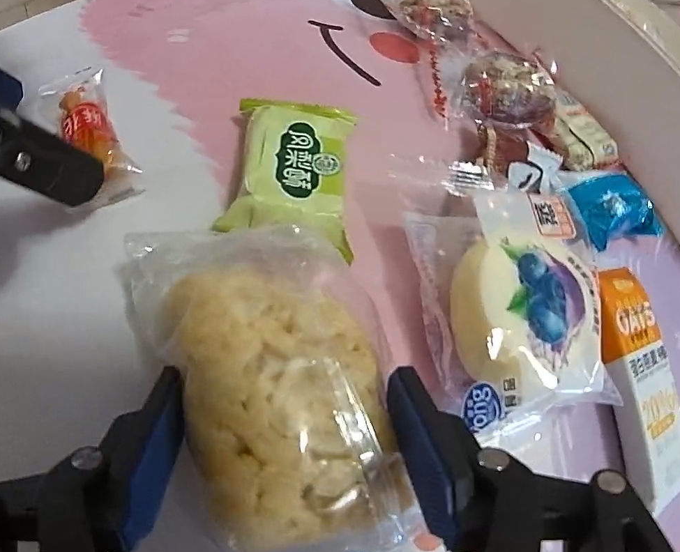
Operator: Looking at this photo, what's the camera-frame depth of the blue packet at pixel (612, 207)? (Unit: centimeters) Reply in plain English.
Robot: Along the camera's viewing axis, the blue packet at pixel (612, 207) is 18.6 centimetres out.
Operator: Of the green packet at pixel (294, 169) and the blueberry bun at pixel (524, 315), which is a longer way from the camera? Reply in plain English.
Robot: Of the two, the green packet at pixel (294, 169) and the blueberry bun at pixel (524, 315), the farther is the green packet.
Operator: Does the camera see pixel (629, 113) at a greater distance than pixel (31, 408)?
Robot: yes
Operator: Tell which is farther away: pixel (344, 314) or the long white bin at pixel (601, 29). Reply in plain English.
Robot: As for pixel (344, 314) and the long white bin at pixel (601, 29), the farther away is the long white bin at pixel (601, 29).
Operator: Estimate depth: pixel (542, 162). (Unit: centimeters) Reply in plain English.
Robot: In this image, the depth of pixel (542, 162) is roughly 18.4 centimetres.
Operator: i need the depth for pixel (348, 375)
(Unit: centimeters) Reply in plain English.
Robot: The distance from the camera to pixel (348, 375) is 10.5 centimetres.
